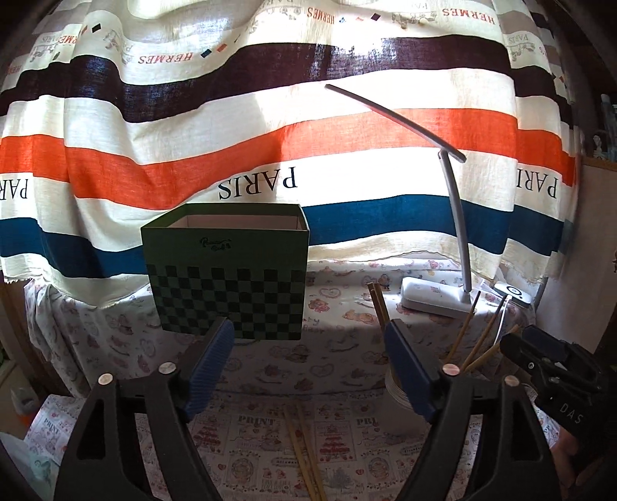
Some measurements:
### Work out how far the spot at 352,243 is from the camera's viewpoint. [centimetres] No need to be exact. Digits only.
38

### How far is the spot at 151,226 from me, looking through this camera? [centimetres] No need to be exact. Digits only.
22

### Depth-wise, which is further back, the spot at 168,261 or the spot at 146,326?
spot at 146,326

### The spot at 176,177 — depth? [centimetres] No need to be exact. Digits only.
25

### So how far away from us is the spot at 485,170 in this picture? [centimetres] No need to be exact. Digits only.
25

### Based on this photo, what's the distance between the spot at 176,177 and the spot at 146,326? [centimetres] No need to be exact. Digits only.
21

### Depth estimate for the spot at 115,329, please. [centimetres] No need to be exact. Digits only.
27

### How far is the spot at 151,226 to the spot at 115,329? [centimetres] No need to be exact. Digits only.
20

